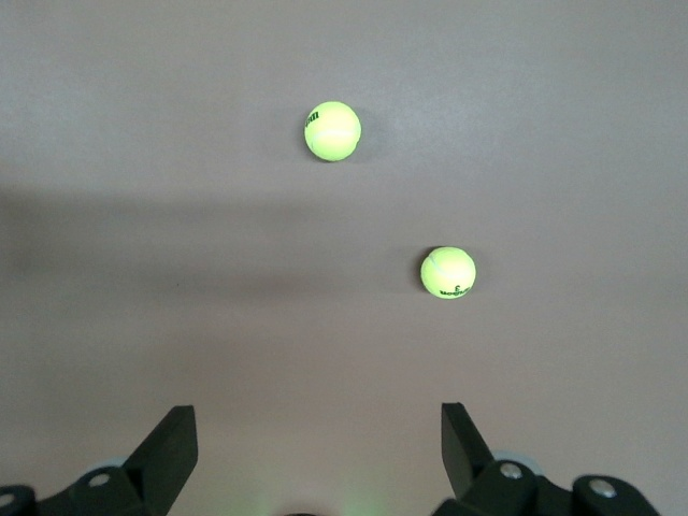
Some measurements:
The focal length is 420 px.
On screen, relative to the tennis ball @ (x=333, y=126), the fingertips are lower.
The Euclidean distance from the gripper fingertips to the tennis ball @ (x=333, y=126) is 37.3 cm.
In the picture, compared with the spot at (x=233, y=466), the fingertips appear higher.
